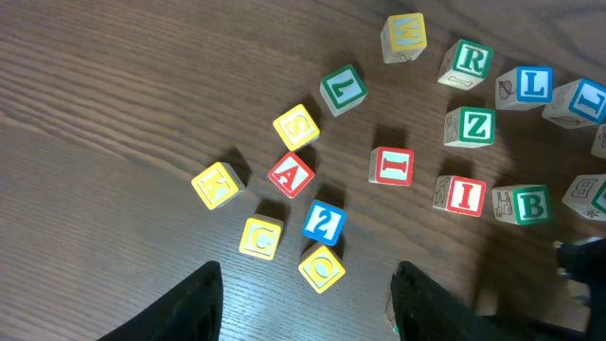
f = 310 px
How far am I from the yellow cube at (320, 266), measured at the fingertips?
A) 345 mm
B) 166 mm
B)
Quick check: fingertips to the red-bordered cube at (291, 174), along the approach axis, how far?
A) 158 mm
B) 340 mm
A)
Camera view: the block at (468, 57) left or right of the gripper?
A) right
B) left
A)
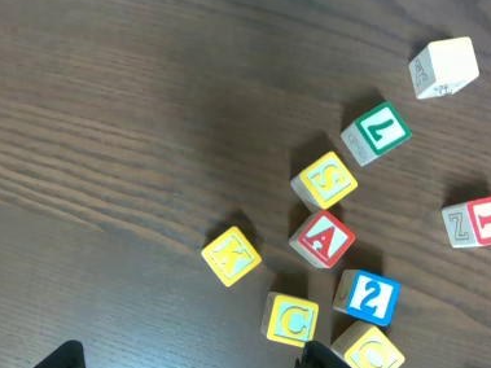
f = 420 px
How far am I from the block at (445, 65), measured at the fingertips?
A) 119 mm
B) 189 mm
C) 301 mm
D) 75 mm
C)
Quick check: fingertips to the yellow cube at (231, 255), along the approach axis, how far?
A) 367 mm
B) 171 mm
B)
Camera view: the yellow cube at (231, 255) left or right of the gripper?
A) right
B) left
A)
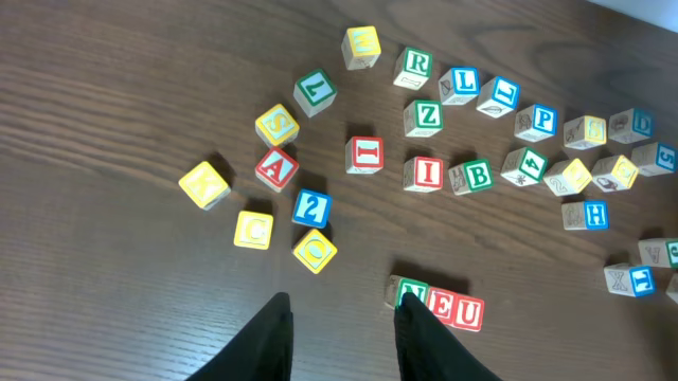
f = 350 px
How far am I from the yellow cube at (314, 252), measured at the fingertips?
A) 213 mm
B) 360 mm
A)
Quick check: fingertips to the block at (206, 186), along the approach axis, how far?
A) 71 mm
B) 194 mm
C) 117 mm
B)
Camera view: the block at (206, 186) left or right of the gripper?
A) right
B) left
B)
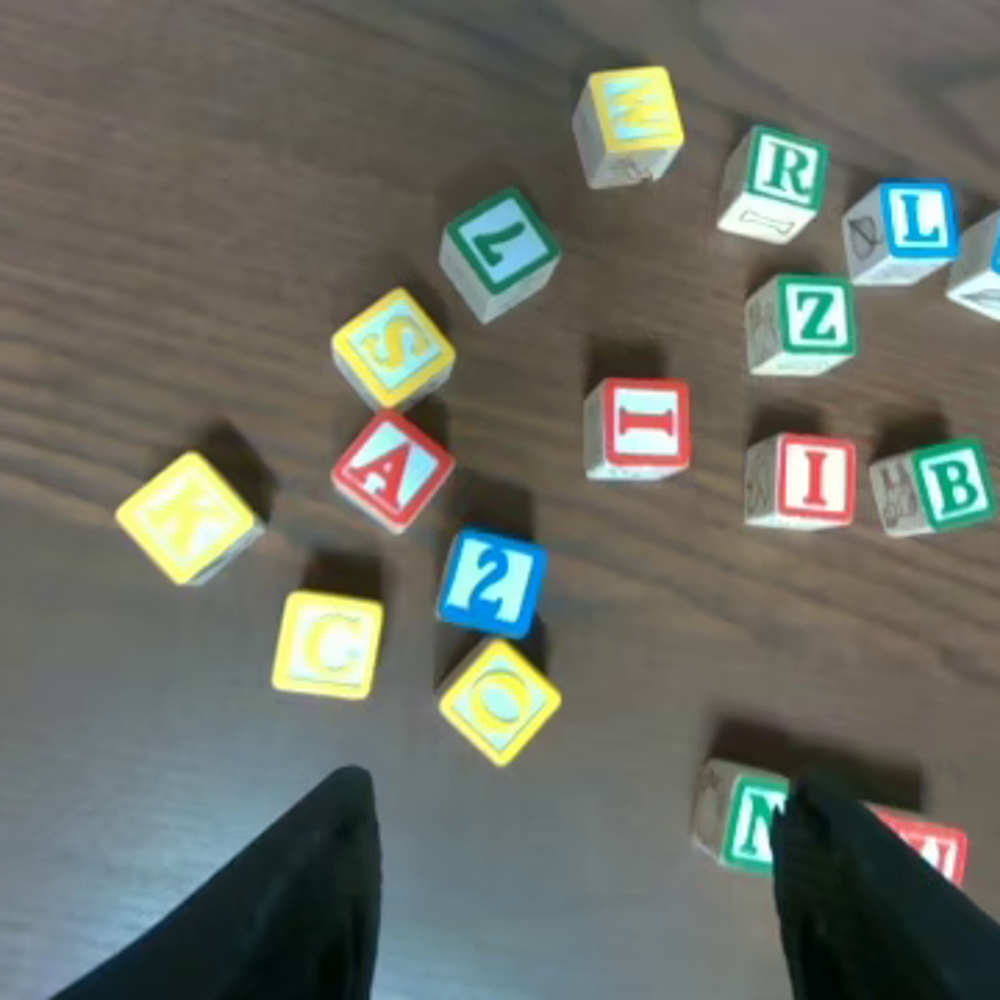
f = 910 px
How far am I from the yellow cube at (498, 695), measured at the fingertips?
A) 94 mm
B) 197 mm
B)
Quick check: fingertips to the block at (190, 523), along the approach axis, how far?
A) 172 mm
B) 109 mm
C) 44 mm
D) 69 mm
A)
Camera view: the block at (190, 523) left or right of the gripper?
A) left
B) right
A)
